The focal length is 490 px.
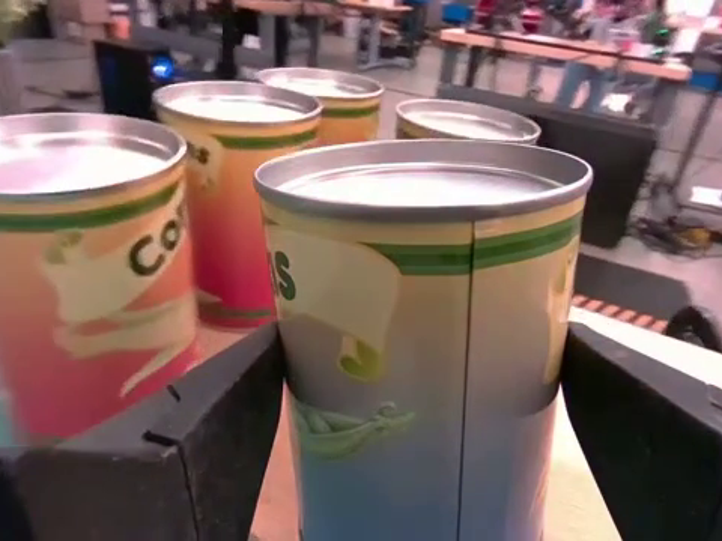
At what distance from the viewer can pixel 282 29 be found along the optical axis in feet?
10.319

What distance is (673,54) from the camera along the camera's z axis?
100.85 inches

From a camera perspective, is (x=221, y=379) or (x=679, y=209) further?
(x=679, y=209)

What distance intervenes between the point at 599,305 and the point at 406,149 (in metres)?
2.182

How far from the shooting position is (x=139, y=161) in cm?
16.0

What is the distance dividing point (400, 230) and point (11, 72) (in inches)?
17.82

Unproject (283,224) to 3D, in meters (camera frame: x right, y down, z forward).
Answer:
(-0.013, -0.008, 0.084)

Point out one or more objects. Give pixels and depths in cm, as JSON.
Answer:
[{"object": "can", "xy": [421, 331], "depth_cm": 8.0}]

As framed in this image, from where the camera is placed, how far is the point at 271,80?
27.2 cm

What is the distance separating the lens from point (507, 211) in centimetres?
7.4

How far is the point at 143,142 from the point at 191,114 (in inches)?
1.29

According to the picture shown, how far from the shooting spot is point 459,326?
80 mm

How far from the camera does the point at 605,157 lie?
233.3 cm

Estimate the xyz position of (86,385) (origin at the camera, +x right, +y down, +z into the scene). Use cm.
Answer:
(-8.7, 3.7, 16.3)

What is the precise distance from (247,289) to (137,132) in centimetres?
8.7

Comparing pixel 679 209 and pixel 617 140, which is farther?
pixel 679 209

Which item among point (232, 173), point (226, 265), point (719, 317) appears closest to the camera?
point (232, 173)

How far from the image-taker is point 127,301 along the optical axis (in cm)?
15.4
